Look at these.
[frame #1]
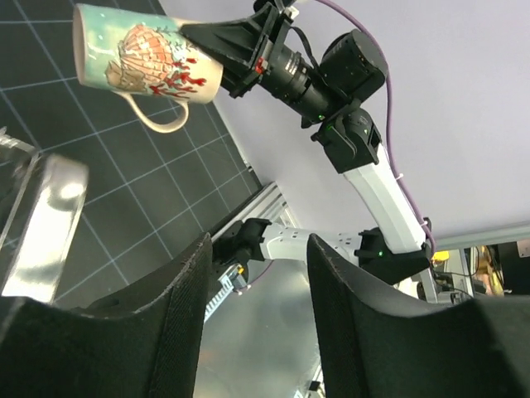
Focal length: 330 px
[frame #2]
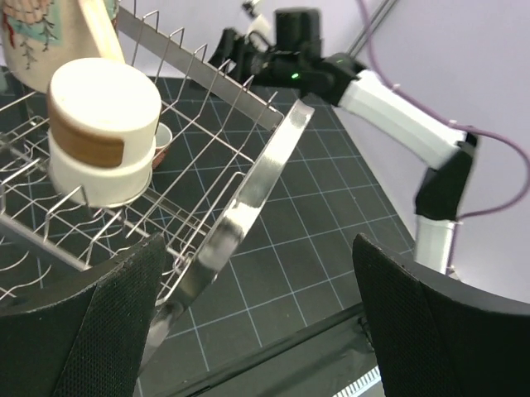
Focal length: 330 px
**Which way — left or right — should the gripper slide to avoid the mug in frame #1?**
right

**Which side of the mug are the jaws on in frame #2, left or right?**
right

